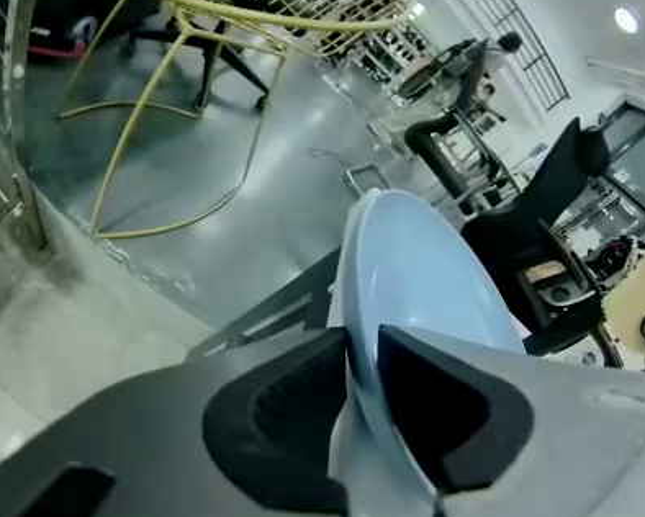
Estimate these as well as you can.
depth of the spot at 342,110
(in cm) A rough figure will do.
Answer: 177 centimeters.
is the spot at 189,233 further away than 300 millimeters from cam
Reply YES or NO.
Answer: YES.
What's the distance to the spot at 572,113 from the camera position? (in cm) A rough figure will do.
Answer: 307 centimeters.
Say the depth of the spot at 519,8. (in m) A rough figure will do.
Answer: 2.33 meters.
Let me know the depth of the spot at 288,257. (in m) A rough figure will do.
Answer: 0.76 meters.
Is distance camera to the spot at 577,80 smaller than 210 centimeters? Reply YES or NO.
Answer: NO.
